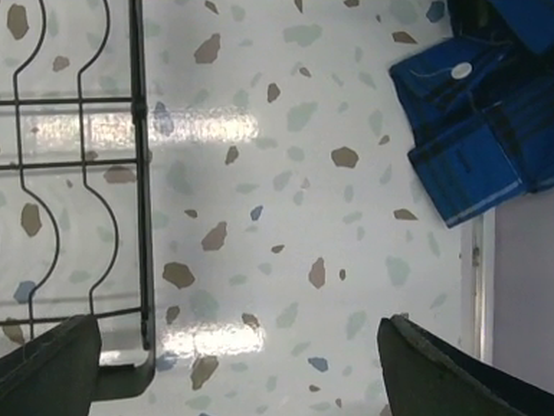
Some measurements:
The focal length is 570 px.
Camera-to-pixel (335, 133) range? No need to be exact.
0.39 meters

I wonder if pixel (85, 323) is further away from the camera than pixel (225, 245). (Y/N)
N

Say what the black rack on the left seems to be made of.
It seems to be made of dark metal wire.

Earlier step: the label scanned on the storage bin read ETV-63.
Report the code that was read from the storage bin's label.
It was ETV-63.

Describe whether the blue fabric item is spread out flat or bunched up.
The blue fabric item is bunched up and folded.

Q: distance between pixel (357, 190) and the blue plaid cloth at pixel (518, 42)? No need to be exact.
0.13 meters

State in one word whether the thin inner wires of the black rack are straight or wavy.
Wavy

